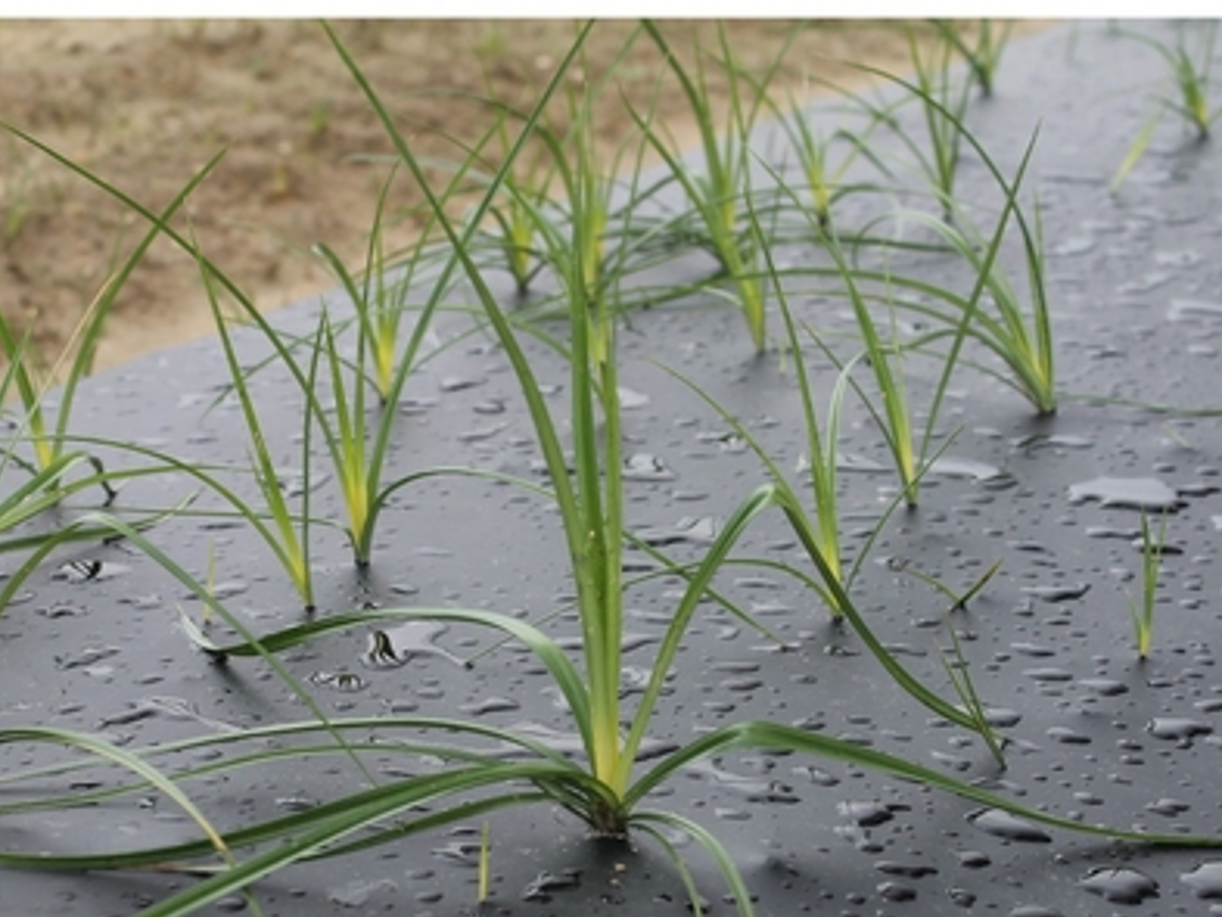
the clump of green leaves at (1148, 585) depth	22 in
